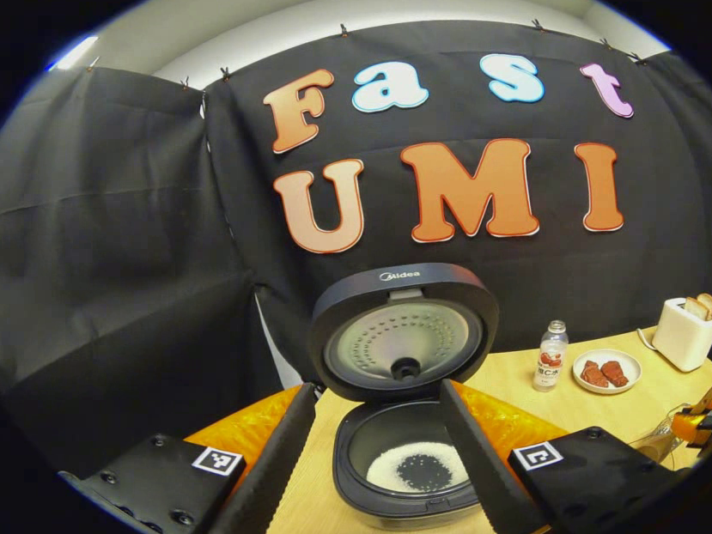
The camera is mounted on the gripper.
**How far does the spot at <341, 66> lie from the point of view of this shot? Report lengths in meters. Leave out the unit.**
0.703

**Tell me how far into the scene the spot at <169, 398> sits, measured from the camera. Report lengths in meters. Leave out the unit.**
0.560

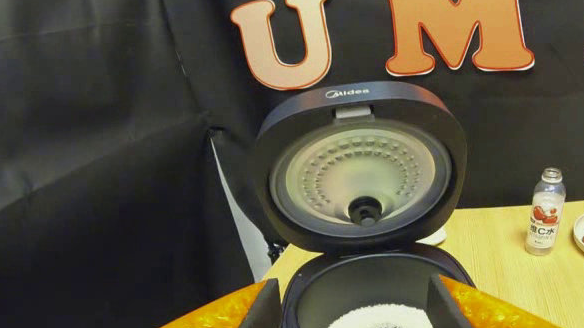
**How far does the spot at <560, 53> lie from the point of view of this shot? Report lengths in meters. Leave out the unit.**
0.465

**Tell me how far into the scene the spot at <161, 77> sits, measured from the camera. Report lengths in meters. Leave out the unit.**
0.934

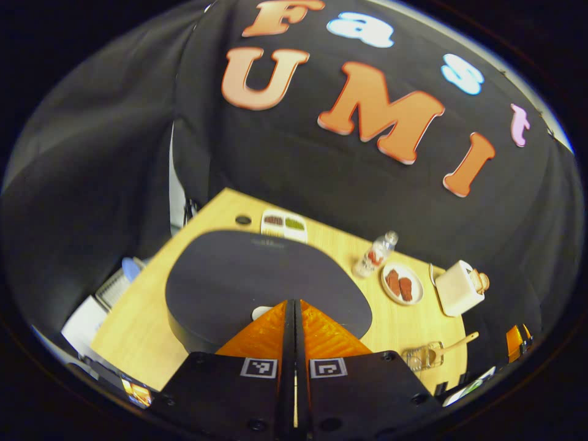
**How far does the spot at <381, 342> lie from the point of view of this shot? Report lengths in meters. Leave out the unit.**
0.375

**Tell me how far into the scene the spot at <384, 113> sits, measured from the camera. Report lengths in meters. Leave out the unit.**
0.470

